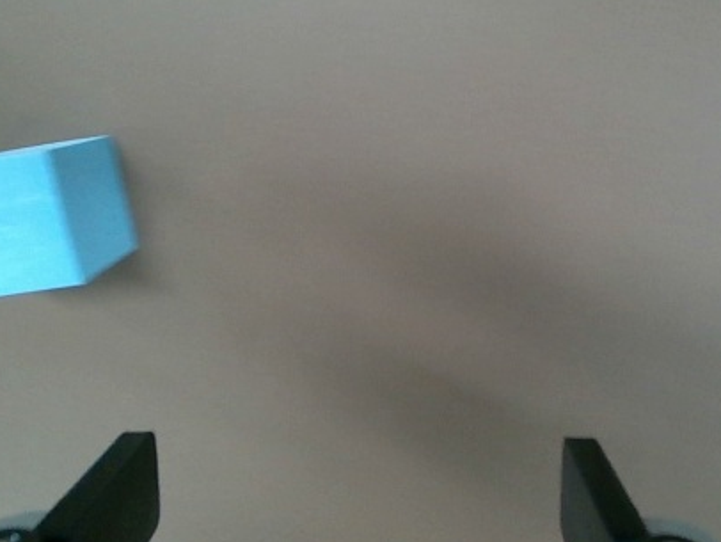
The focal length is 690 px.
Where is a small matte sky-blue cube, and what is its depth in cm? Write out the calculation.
Pixel: (34, 219)
Endpoints: (12, 152), (40, 289)
Size in the image = sqrt((40 - 12)**2 + (289 - 152)**2) = 140 px
Actual size ~ 6.1 cm
Distance from the camera = focal length * actual size / size in the image = 690 * 6.1 / 140 = 30.1 cm
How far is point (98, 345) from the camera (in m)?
0.37
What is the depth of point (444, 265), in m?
0.36
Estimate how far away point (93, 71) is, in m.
0.34
